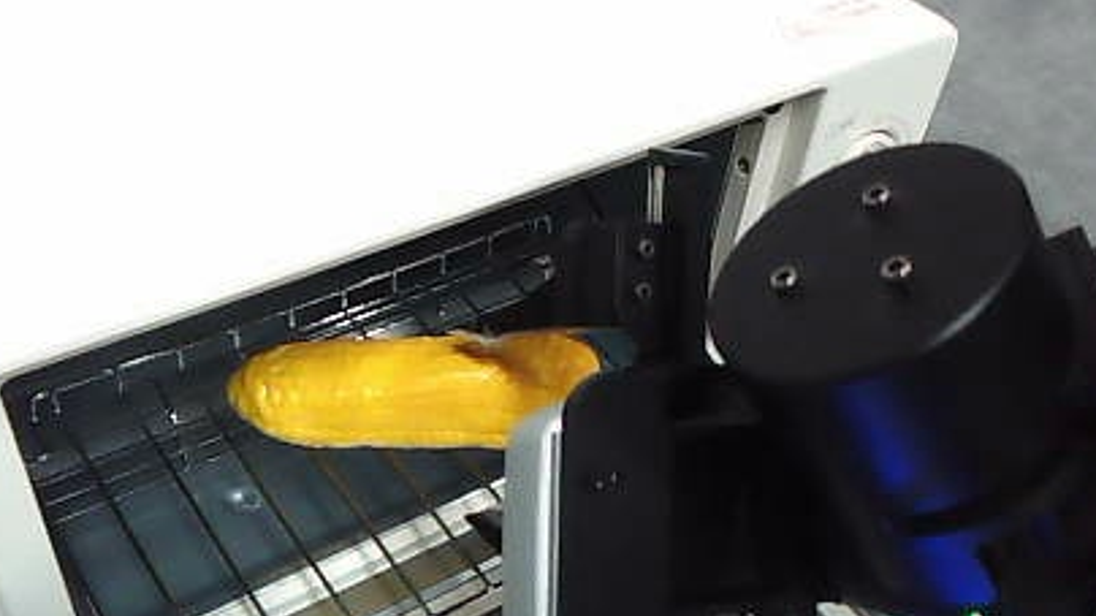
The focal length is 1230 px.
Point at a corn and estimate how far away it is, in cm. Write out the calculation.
Location: (411, 392)
Opposite edges: (412, 336), (416, 445)
Size in pixels = sqrt((416 - 412)**2 + (445 - 336)**2) = 109 px
Real size ~ 3.5 cm
Depth = focal length * real size / size in pixels = 1230 * 3.5 / 109 = 39.5 cm
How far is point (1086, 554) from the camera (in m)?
0.237
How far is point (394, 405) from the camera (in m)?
0.393
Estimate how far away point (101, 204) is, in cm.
32.9
